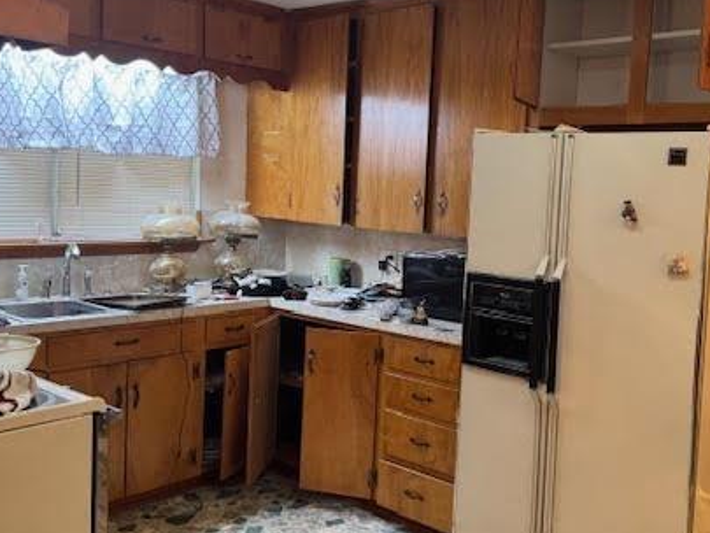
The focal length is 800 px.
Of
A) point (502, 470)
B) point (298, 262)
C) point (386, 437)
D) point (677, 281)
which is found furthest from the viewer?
point (298, 262)

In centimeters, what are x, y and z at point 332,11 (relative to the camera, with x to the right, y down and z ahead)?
(-11, -132, 413)

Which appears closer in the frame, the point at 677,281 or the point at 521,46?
the point at 677,281

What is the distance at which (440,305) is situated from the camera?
3.55 meters

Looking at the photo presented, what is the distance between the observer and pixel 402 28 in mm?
3812

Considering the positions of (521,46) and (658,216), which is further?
(521,46)

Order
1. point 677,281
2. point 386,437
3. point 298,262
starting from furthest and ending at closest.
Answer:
point 298,262, point 386,437, point 677,281

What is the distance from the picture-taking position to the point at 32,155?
387 cm

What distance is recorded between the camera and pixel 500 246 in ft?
9.35

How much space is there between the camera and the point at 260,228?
4.62m

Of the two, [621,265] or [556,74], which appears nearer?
[621,265]

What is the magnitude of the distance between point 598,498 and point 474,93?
182cm

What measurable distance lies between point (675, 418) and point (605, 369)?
267mm

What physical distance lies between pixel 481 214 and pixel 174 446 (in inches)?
71.0

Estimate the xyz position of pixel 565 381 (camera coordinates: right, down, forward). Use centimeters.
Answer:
(72, 39, 270)

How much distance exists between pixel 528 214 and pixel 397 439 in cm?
122

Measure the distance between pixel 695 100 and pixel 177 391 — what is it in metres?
2.52

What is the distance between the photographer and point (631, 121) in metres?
2.89

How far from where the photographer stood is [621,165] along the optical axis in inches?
99.2

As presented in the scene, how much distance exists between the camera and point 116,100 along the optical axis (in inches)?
157

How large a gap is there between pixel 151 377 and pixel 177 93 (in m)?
1.51

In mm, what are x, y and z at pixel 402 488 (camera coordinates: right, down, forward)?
(206, 939, 3439)

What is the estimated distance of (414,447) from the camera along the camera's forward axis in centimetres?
338
